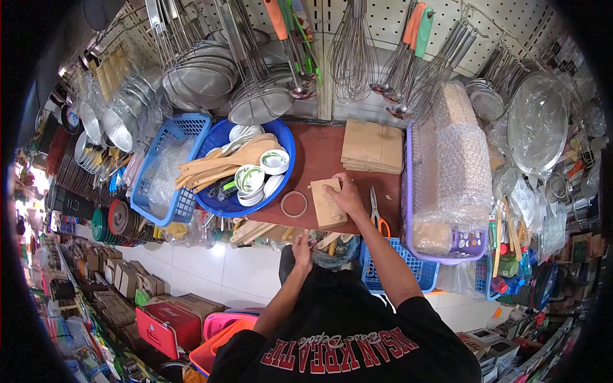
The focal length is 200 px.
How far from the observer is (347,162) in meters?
0.65

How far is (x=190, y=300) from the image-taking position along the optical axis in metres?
1.18

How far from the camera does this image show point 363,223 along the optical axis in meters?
0.47

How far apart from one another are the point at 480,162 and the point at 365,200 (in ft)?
1.28

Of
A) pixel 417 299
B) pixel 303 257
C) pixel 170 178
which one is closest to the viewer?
pixel 303 257

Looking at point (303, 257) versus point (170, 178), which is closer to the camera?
point (303, 257)

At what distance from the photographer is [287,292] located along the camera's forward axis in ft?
1.55

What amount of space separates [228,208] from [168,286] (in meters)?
1.55

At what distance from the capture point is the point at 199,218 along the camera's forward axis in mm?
981

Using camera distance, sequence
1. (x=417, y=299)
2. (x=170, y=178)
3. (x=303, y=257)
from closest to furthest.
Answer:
(x=303, y=257), (x=170, y=178), (x=417, y=299)

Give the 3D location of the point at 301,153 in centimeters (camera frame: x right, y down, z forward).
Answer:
(-4.7, -14.1, 68.9)

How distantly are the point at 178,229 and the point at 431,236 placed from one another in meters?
1.19

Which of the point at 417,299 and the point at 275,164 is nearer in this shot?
the point at 275,164

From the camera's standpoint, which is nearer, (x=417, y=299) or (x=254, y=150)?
(x=254, y=150)

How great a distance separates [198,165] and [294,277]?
0.42 m

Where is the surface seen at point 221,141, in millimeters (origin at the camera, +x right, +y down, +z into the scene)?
(-327, -183, 622)

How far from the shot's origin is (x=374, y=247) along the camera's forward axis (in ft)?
1.47

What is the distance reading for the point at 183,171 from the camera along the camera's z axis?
0.46m

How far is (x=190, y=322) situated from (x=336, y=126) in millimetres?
1414

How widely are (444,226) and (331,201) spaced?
0.36 m

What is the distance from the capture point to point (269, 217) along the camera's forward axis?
0.64 m

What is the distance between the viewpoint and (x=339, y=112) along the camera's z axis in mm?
717

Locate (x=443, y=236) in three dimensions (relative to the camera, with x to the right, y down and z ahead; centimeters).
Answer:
(38.2, 12.9, 48.3)
